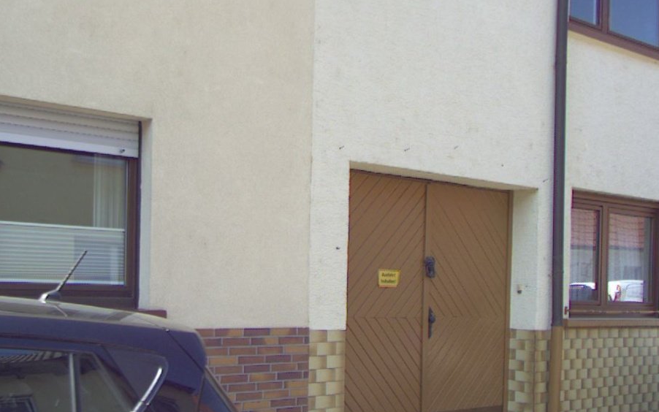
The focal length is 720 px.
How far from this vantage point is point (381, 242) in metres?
6.67

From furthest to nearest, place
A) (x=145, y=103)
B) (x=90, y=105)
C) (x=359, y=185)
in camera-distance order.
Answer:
1. (x=359, y=185)
2. (x=145, y=103)
3. (x=90, y=105)

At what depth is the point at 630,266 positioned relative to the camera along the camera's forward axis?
31.6 feet

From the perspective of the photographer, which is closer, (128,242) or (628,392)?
(128,242)

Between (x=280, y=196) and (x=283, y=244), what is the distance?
0.35 m

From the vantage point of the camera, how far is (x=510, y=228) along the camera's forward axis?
25.6 ft

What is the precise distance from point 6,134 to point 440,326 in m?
4.51

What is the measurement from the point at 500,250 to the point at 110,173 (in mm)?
4210

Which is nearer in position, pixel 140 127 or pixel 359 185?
pixel 140 127

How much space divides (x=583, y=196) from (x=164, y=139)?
5.29m

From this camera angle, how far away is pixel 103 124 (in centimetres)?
482

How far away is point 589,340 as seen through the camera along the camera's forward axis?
825 centimetres

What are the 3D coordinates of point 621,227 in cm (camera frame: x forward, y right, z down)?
(945, 341, 29)

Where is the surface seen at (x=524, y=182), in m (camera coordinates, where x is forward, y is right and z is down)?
(7.61, 1.85, -0.20)

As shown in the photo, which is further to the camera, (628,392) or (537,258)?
(628,392)

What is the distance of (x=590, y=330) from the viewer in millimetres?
8300

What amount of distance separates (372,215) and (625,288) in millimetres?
4169

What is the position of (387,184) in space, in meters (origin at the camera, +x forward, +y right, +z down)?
(6.70, 0.49, -0.17)

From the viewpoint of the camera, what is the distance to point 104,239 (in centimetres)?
486

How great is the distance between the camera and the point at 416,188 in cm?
701

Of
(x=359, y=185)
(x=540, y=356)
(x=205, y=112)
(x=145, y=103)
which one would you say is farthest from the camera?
(x=540, y=356)

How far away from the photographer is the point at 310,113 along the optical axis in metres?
5.83

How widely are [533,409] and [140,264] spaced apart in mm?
4541
